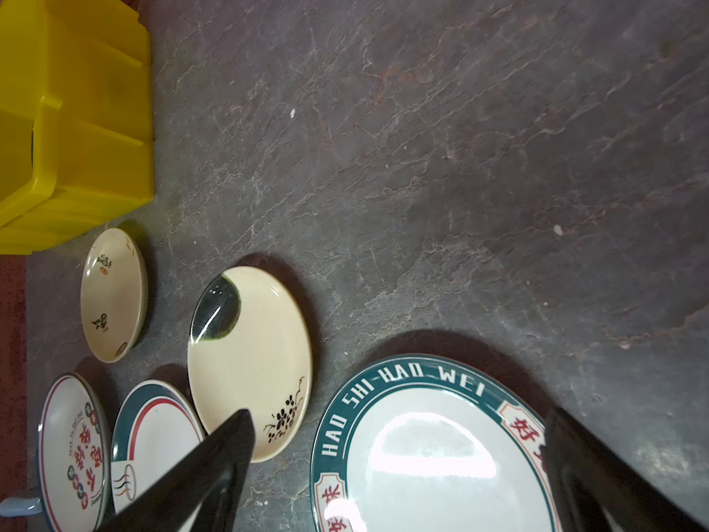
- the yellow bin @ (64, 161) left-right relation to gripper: Left
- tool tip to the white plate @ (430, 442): 12 cm
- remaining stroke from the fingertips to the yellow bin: 24 cm
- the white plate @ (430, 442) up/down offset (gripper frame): Down: 10 cm
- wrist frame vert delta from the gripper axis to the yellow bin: Up: 4 cm
